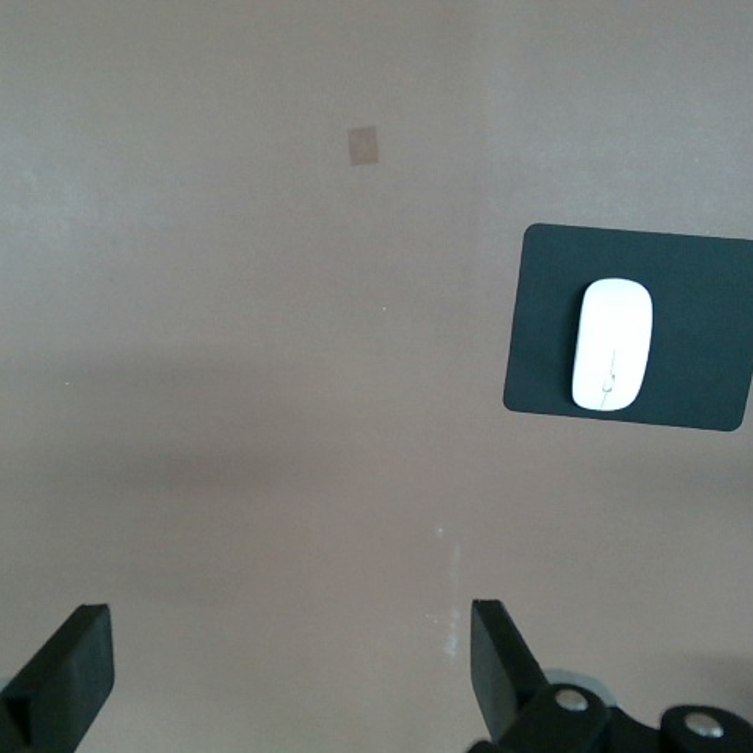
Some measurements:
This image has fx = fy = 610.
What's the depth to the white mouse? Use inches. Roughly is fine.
about 20 inches

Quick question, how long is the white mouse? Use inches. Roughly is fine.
about 4 inches

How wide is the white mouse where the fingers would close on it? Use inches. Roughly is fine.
about 2 inches

